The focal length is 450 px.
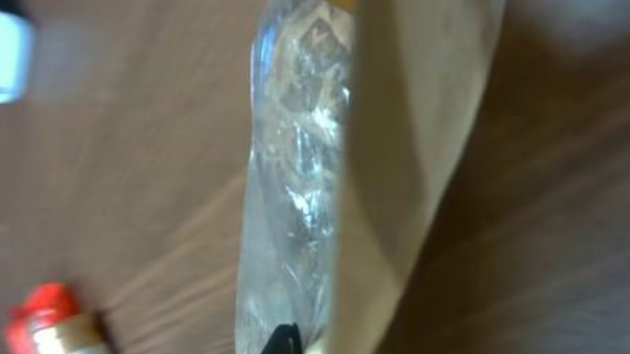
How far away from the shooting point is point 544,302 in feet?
0.505

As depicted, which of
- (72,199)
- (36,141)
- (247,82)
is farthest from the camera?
(36,141)

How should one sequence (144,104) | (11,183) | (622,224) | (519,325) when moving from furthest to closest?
(11,183), (144,104), (519,325), (622,224)

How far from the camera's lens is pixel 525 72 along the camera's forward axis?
0.149m

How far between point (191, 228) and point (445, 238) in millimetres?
161

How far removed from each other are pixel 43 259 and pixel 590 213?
18.05 inches

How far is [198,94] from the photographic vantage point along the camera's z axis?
25.4cm

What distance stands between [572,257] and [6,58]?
17.09 inches

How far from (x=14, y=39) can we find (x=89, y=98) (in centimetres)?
10.6

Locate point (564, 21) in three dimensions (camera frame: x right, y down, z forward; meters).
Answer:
(0.077, -0.048, 0.141)

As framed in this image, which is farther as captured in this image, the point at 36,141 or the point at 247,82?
the point at 36,141

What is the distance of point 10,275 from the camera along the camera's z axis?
496mm

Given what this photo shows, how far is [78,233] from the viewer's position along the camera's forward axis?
37.3cm

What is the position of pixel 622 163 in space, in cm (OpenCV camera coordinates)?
(9.2, -0.4, 13.6)

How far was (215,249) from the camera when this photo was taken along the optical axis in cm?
26.1

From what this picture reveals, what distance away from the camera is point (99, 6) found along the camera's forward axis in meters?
0.309

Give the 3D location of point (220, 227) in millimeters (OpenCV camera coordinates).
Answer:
(-54, 29, 256)

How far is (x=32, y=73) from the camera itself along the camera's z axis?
0.392m

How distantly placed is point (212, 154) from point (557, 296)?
0.591 feet

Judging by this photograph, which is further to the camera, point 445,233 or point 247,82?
point 247,82

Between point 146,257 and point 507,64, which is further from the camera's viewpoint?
point 146,257

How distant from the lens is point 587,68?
13.9cm
